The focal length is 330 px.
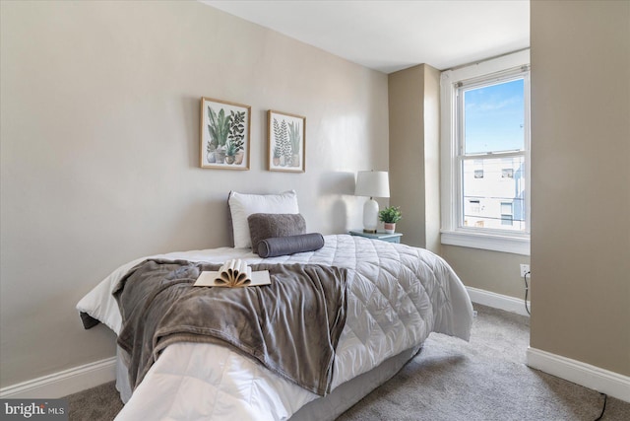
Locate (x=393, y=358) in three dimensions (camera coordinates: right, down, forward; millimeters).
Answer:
(470, 887, 2010)

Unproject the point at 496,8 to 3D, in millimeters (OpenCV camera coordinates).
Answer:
(1366, -1518, 2516)

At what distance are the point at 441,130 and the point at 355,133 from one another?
988 mm

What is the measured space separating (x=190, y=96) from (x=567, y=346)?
2920mm

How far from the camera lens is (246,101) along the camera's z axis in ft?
8.74

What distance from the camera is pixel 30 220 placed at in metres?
1.80

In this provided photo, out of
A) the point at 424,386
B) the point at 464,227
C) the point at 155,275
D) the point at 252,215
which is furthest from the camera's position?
the point at 464,227

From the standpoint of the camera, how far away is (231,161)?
8.45 ft

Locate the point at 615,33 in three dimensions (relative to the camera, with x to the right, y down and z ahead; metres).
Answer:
(1.63, -0.96, 1.82)

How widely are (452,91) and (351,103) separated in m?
1.14

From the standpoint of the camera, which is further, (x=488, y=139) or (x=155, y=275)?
(x=488, y=139)

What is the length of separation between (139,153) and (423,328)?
6.86 feet

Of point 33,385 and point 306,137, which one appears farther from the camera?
point 306,137

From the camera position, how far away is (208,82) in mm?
2447

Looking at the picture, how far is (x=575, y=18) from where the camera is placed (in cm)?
195

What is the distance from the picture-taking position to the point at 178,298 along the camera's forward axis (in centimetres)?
122

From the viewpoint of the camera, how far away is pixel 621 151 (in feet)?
5.93

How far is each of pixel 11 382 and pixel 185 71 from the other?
208 centimetres

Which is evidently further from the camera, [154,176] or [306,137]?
[306,137]

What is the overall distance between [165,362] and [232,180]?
1.73m

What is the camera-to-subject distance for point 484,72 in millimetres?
3398

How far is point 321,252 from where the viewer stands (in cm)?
221

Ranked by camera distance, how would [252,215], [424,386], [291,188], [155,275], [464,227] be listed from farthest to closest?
1. [464,227]
2. [291,188]
3. [252,215]
4. [424,386]
5. [155,275]
